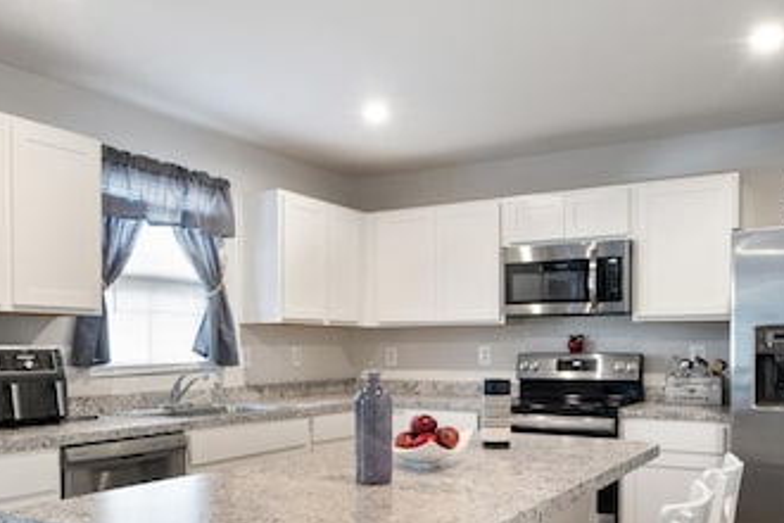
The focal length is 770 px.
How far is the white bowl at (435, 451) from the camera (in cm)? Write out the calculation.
Opposite edges: (392, 450), (473, 436)
Actual size ≈ 20.6 cm
Apparent size = sqrt((473 - 392)^2 + (450 - 436)^2) = 82 px
Distance from the camera = focal length * actual size / apparent size = 770 * 20.6 / 82 = 193.4 cm
